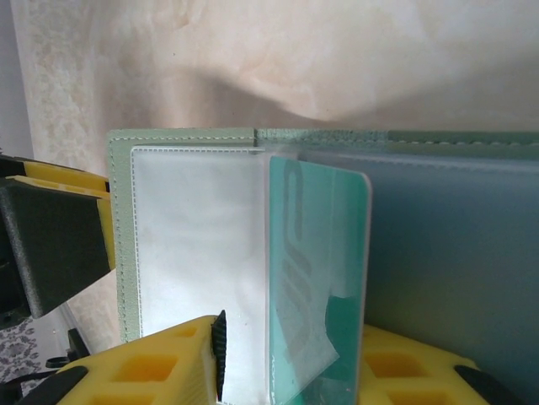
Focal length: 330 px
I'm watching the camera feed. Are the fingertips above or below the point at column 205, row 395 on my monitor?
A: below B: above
B
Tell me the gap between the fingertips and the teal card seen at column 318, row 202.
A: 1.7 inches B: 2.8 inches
A
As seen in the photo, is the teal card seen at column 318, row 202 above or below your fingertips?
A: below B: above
B
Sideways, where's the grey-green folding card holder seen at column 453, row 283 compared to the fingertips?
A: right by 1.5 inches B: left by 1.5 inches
A
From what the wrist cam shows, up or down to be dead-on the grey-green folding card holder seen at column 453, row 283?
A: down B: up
B
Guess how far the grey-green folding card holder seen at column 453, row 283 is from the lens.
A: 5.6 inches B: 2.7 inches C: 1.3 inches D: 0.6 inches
B
